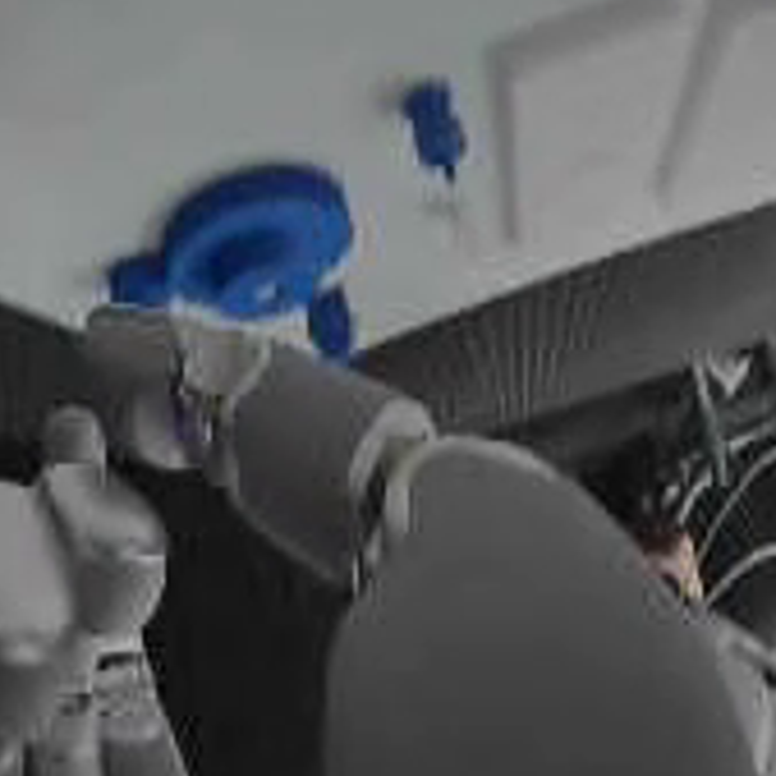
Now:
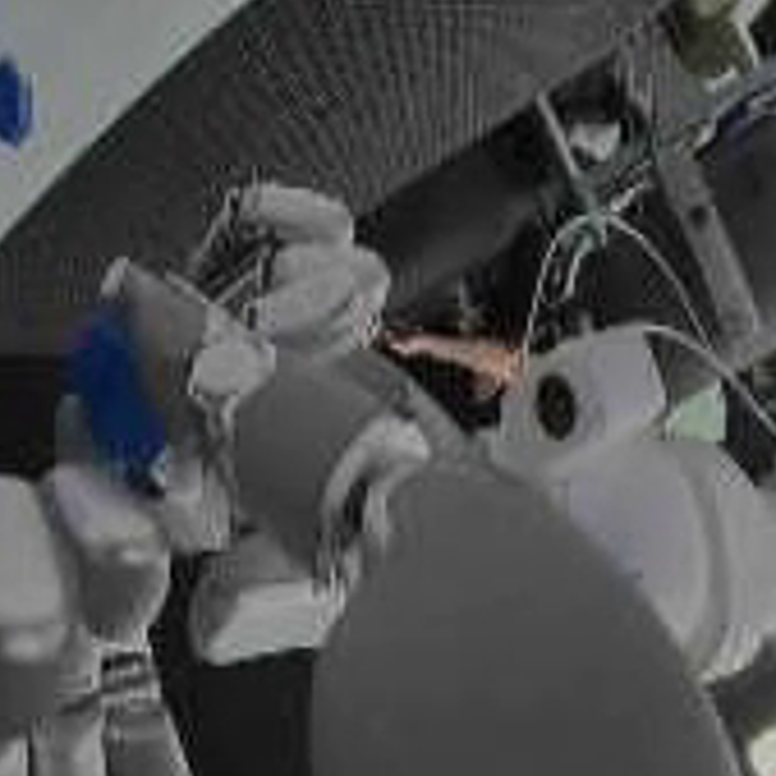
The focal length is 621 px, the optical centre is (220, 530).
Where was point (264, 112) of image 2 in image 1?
[494, 352]
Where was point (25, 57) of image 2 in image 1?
[354, 287]
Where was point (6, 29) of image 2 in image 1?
[353, 265]
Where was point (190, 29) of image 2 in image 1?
[481, 291]
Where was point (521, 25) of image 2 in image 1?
[718, 313]
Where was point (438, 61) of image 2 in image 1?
[643, 330]
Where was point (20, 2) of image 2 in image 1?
[377, 250]
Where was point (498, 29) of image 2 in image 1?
[699, 314]
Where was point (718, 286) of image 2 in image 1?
out of view
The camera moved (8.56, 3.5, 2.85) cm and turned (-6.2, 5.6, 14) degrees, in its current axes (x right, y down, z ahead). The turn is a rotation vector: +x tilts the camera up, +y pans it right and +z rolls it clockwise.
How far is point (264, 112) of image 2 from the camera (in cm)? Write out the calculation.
Same point in image 1: (494, 352)
Lens distortion: too large to triangulate
Estimated depth ≈ 36.0 cm
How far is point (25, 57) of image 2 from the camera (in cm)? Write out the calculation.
Same point in image 1: (354, 287)
Lens distortion: too large to triangulate
Estimated depth ≈ 21.5 cm
